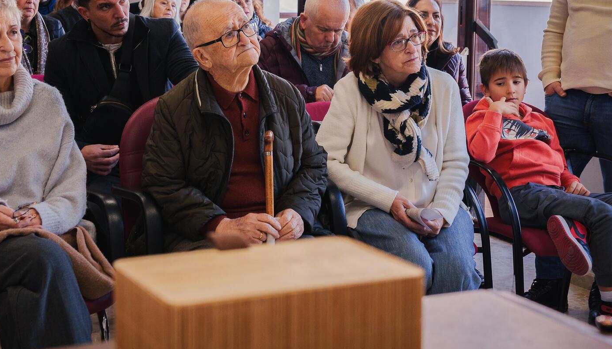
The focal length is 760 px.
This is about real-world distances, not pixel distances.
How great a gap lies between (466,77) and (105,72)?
236 cm

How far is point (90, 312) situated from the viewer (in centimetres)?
201

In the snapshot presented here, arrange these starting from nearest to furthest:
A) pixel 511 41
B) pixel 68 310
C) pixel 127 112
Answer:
pixel 68 310 → pixel 127 112 → pixel 511 41

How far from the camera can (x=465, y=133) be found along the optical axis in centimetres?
267

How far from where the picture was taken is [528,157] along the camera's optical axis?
2851mm

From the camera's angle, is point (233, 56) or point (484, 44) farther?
point (484, 44)

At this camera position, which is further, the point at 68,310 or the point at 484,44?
the point at 484,44

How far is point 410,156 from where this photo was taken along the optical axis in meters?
2.49

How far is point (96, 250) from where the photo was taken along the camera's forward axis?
208cm

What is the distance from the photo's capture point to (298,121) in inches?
93.0

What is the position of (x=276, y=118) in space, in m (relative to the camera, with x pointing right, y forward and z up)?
(-0.09, 2.29, 0.17)

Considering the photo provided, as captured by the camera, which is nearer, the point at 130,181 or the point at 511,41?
the point at 130,181

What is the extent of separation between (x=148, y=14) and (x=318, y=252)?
165 inches

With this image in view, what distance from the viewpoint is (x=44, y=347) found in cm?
183

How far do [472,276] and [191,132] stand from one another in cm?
98

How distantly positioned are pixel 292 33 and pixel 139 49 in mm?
963

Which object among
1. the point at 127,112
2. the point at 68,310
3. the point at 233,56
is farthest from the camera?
the point at 127,112

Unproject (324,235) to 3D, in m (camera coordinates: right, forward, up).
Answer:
(0.06, 2.30, -0.18)

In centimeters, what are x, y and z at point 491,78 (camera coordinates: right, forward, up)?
(74, 307, 39)

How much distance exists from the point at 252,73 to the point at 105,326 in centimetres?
89

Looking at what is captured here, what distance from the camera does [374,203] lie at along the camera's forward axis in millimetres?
2437

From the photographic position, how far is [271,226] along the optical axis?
6.87 ft

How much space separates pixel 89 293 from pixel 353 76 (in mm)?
1148
